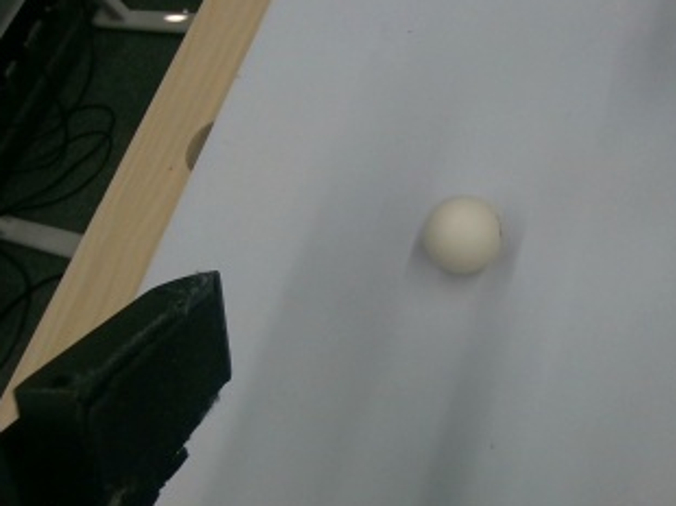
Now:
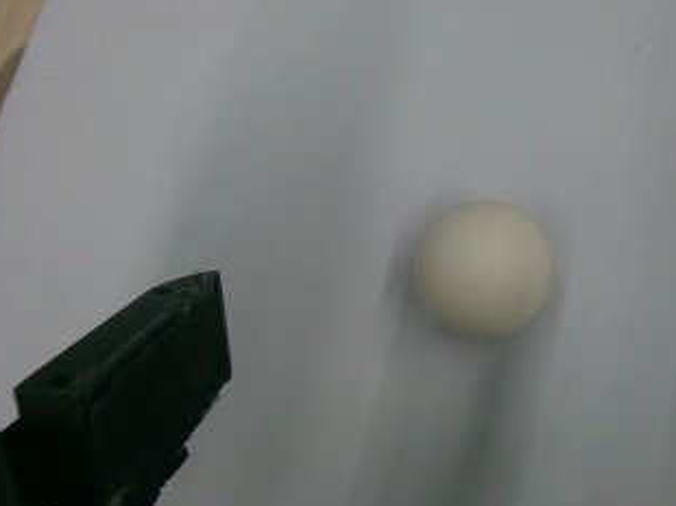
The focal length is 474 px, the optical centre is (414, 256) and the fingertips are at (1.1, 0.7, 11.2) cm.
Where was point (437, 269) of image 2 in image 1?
[432, 238]
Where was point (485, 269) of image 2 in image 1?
[452, 236]
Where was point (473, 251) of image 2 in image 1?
[445, 226]
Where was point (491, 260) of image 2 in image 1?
[456, 230]
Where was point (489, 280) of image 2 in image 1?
[453, 242]
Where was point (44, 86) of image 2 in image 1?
[222, 146]
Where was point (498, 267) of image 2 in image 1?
[460, 234]
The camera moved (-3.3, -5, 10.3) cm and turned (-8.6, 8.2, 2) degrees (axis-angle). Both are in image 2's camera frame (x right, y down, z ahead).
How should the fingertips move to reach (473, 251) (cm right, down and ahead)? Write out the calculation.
In image 1: (445, 226)
Lens distortion: small
Corrected for the turn = (445, 226) rotated by (8.6, -8.2, -2) degrees = (375, 153)
Parallax in x = 375 - 473 = -98 px
Pixels from centre = 375 - 414 = -39 px
Depth = (focal length · move right - pixels from centre · move ahead) / parallax = (474 · (-3.3) - (-39) · 10.3) / (-98) = (-1564.2 - (-401.7)) / (-98) = -1162.5 / (-98) = 11.9 cm
Right of the camera = (x - centre x) · depth / focal length = (473 - 414) · 11.9 / 474 = 1.5 cm
Down from the camera = (y - centre y) · depth / focal length = (251 - 256) · 11.9 / 474 = -0.1 cm
Offset = (right, down, depth) - fingertips = (1.5, -0.1, 11.9) - (1.1, 0.7, 11.2) = (0.4, -0.8, 0.7) cm
Would closing now pinch that exact spot? maybe
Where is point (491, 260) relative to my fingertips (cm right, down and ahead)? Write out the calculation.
In image 1: (456, 230)
Lens distortion: small
Corrected for the turn = (456, 230) rotated by (8.6, -8.2, -2) degrees = (386, 157)
Parallax in x = 386 - 491 = -105 px
Pixels from centre = 386 - 414 = -28 px
Depth = (focal length · move right - pixels from centre · move ahead) / parallax = (474 · (-3.3) - (-28) · 10.3) / (-105) = (-1564.2 - (-288.4)) / (-105) = -1275.8 / (-105) = 12.2 cm
Right of the camera = (x - centre x) · depth / focal length = (491 - 414) · 12.2 / 474 = 2.0 cm
Down from the camera = (y - centre y) · depth / focal length = (260 - 256) · 12.2 / 474 = 0.1 cm
Offset = (right, down, depth) - fingertips = (2.0, 0.1, 12.2) - (1.1, 0.7, 11.2) = (0.9, -0.6, 1.0) cm
Would closing now pinch that exact spot? maybe
